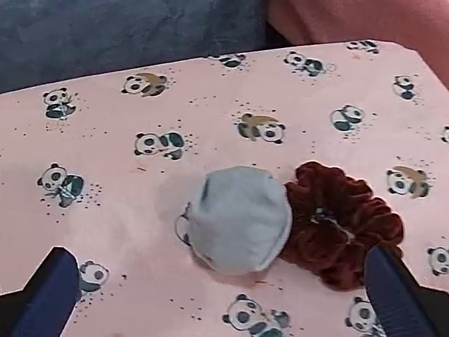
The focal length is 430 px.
**Question:** Is the crumpled light blue wad thinner than 0.082m in width? Answer yes or no.
**Answer:** Yes.

**Question:** Does the crumpled light blue wad appear to the left or to the right of the dark red velvet scrunchie in the frame?
**Answer:** Left.

**Question:** Pick the dark red velvet scrunchie as your reference: is the blue cushion at (19, 5) to the left or to the right in the frame?
**Answer:** Left.

**Question:** From the camera's point of view, does the blue cushion at (19, 5) need to move closer or farther to get to the crumpled light blue wad?
**Answer:** Closer.

**Question:** Judging by the image, which way, down or up, should the crumpled light blue wad go to reach the blue cushion at (19, 5)?
**Answer:** Up.

**Question:** Does sliding the blue cushion at (19, 5) across to the dark red velvet scrunchie bring it closer to the camera or take it farther from the camera?
**Answer:** Closer.

